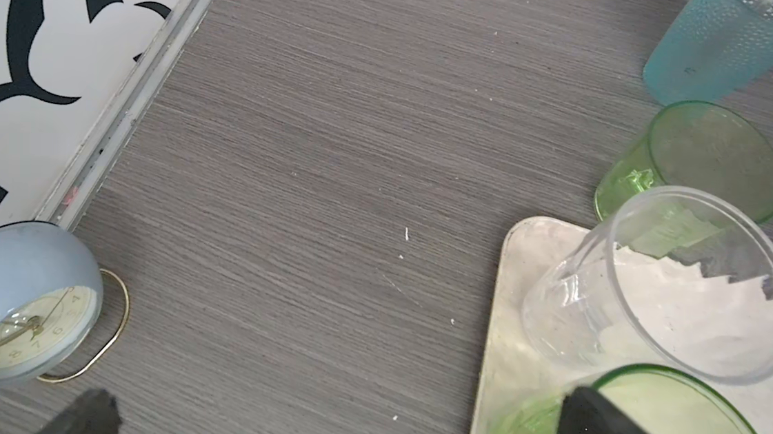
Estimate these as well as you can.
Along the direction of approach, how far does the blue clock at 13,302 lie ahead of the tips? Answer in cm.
~12.4 centimetres
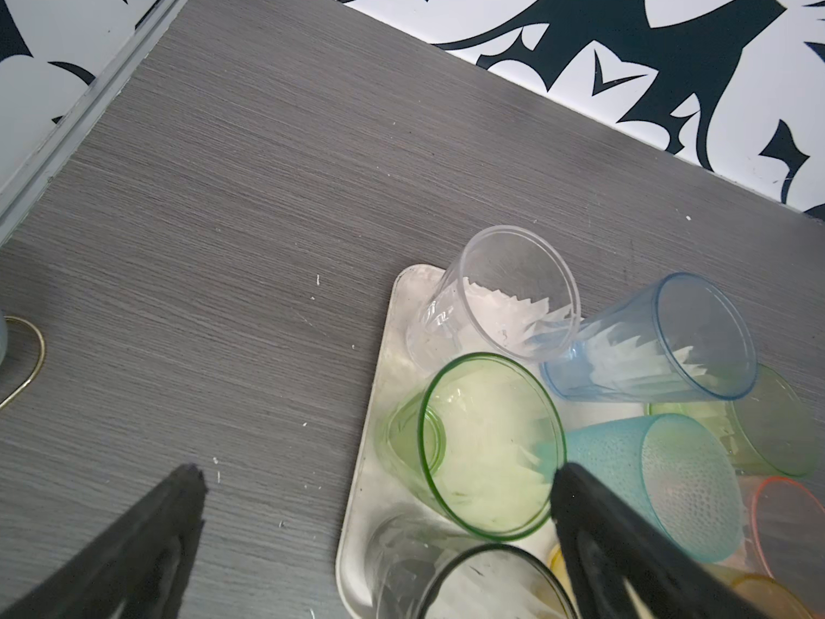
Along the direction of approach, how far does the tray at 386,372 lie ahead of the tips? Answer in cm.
~18.9 centimetres
